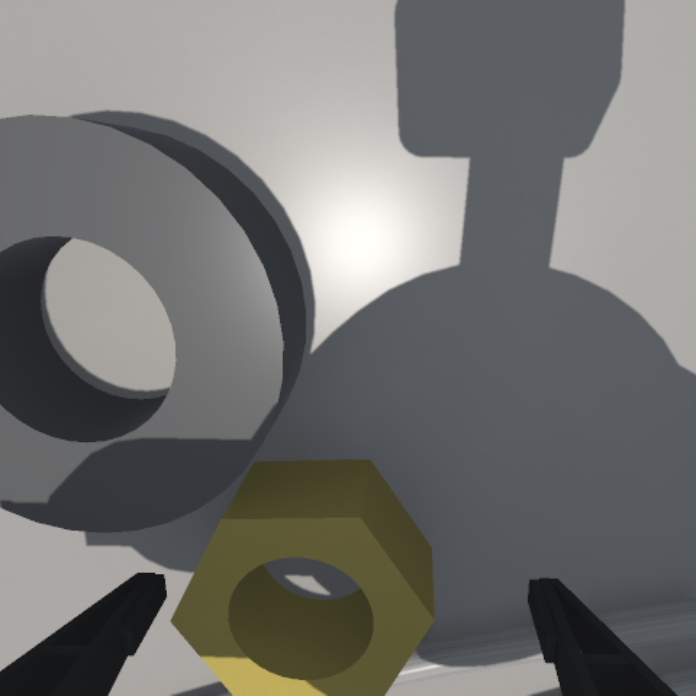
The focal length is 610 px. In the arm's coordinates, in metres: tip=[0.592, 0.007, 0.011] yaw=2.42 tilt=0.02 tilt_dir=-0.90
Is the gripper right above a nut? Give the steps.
Nut: at (289, 625)
Going straight down, the gripper lands at: (355, 533)
Offset right in the image ≈ -0.012 m
Offset up in the image ≈ -0.015 m
Image right, in the arm's axes = (cos(yaw), sin(yaw)) = (cos(2.42), sin(2.42)) = (-0.751, 0.661)
Image up, in the arm's axes = (-sin(yaw), cos(yaw)) = (-0.661, -0.751)
Move = offset right × image right + offset up × image up = -0.012 × (-0.751, 0.661) + (-0.015) × (-0.661, -0.751) = (0.019, 0.003) m
Target = tip + move = (0.592, 0.007) + (0.019, 0.003) = (0.611, 0.010) m
Length of the move = √(0.019² + 0.003²) = 0.019 m
Lined up (within 0.02 m)? 0.019 < 0.02, so yes
